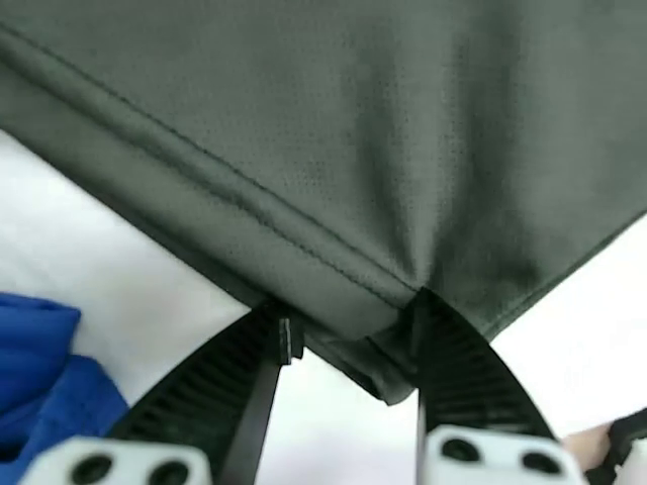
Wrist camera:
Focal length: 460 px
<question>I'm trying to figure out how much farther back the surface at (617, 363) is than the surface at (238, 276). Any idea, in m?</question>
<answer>0.028 m.</answer>
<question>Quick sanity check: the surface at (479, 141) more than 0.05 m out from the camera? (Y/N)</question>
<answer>Y.</answer>
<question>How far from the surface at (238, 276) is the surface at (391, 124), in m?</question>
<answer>0.053 m.</answer>
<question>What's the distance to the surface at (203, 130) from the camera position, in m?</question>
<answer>0.102 m.</answer>
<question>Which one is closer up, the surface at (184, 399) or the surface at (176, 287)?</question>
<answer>The surface at (184, 399).</answer>
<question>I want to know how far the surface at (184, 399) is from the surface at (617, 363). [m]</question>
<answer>0.132 m.</answer>
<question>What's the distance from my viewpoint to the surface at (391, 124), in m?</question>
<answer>0.107 m.</answer>
